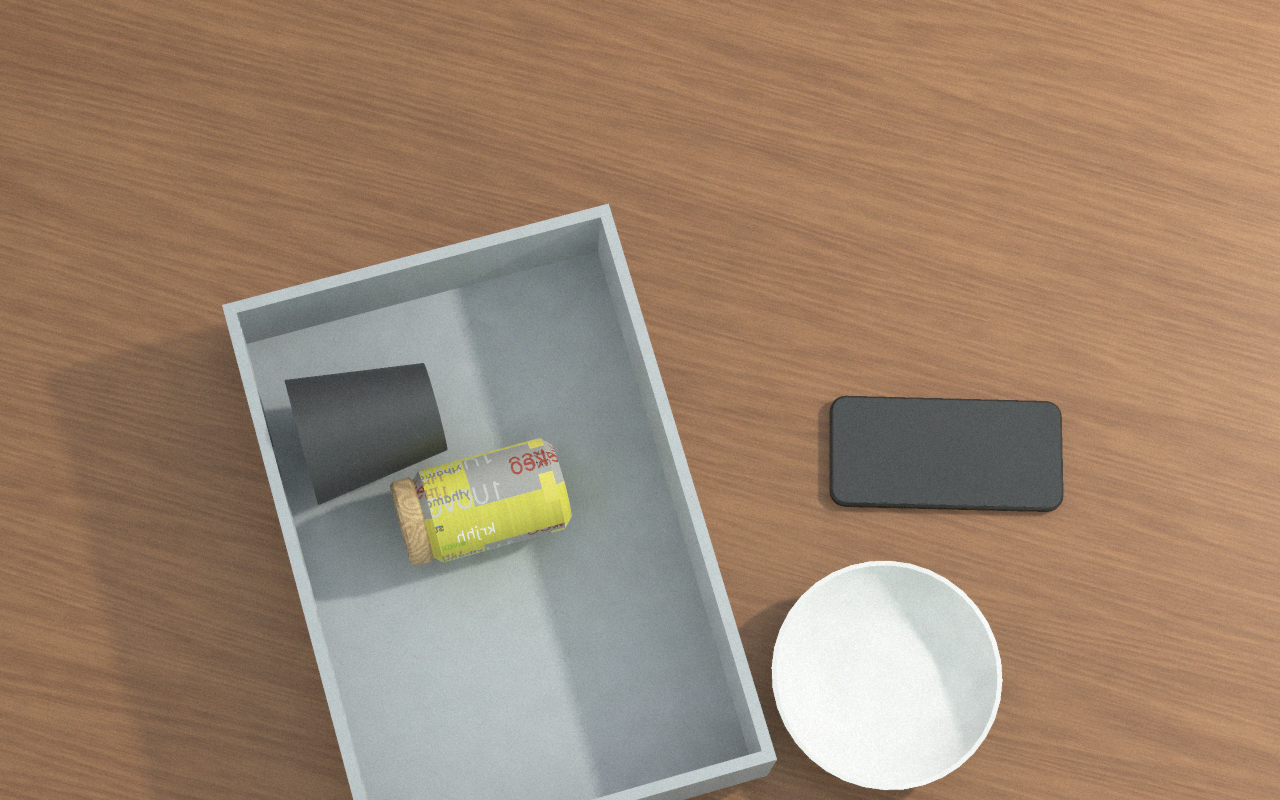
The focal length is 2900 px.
<question>Please report the distance between the lens and the bowl at 886,675. [feet] Return JSON.</question>
<answer>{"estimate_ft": 6}</answer>
<question>Under 3.4 feet from the camera, the surface at 529,661? Return JSON.</question>
<answer>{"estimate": false}</answer>
<question>How far apart are the jar at 482,502 and the phone at 945,453 in real space, point to point? [feet] Return JSON.</question>
<answer>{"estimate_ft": 1}</answer>
<question>Camera distance of the jar at 482,502? [feet] Return JSON.</question>
<answer>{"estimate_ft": 6}</answer>
